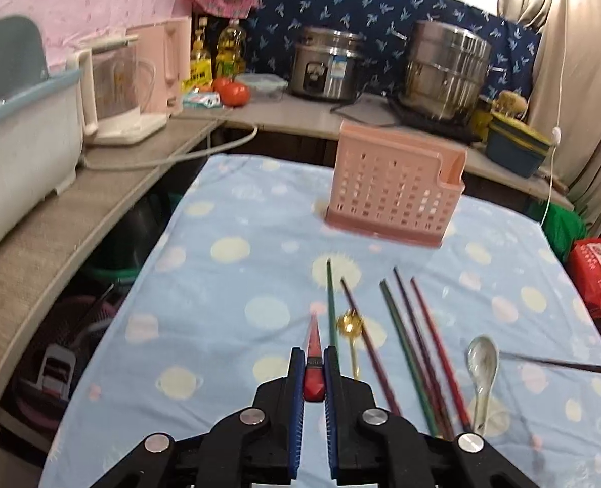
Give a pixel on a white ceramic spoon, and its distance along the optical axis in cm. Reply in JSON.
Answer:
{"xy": [484, 368], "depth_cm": 27.7}

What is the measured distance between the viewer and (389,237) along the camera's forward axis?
1.494 feet

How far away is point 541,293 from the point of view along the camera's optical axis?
392mm

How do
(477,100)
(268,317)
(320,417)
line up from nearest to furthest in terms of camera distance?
(320,417), (268,317), (477,100)

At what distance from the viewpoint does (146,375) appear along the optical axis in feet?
0.825

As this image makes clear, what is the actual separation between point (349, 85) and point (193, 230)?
2.646 ft

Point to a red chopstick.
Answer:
(315, 351)

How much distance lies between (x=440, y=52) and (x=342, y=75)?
327 mm

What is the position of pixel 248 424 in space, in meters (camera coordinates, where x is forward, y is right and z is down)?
(0.065, -0.013, 0.043)

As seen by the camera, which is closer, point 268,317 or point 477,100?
point 268,317

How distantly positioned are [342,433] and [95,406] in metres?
0.278

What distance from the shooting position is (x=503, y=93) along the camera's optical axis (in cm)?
87.2

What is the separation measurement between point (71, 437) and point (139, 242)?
1.618 ft

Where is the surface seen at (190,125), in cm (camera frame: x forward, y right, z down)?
(61.9, -24.0, -26.4)

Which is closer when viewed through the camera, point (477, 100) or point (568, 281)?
point (568, 281)

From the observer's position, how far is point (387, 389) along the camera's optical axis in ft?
0.867

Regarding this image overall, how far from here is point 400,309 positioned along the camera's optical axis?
347 millimetres

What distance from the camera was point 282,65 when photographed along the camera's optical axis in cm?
119.2

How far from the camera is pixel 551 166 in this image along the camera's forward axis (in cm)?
102.6
